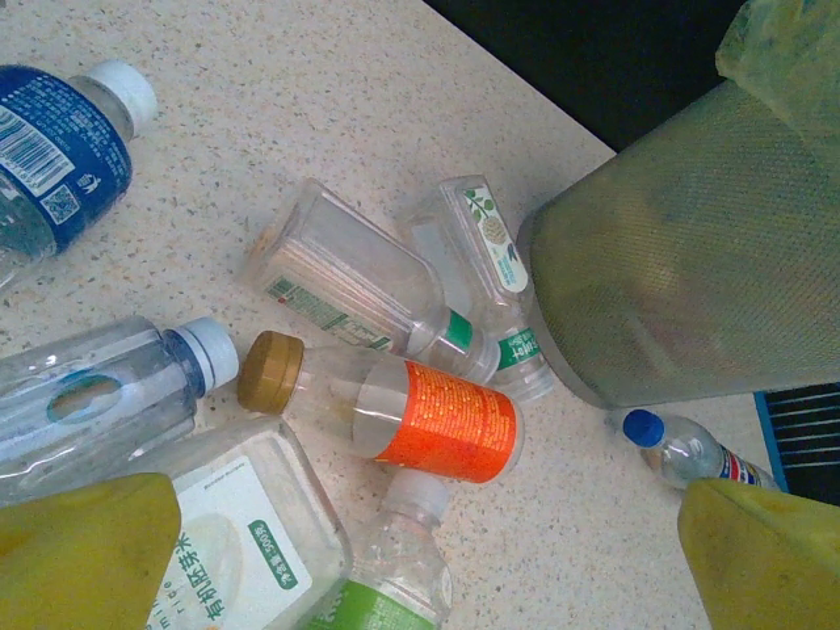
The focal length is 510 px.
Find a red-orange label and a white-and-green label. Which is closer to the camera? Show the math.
Red-orange label: at (456, 433), depth ≈ 27.1 cm
White-and-green label: at (508, 268), depth ≈ 34.7 cm
Comparison: 27.1 < 34.7
Closer: red-orange label
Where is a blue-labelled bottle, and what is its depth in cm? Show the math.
Position in the image: (92, 399)
Endpoints: (87, 332), (128, 460)
Size in pixels = √((128 − 87)² + (460 − 332)²) = 134 px
Physical size ≈ 5.1 cm
Distance = focal length × physical size ÷ size in pixels = 510 × 5.1 ÷ 134 = 19.4 cm
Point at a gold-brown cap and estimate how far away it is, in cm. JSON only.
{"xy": [269, 373], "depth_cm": 23.6}
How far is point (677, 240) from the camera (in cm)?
33.6
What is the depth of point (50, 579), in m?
0.064
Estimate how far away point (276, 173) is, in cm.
32.2
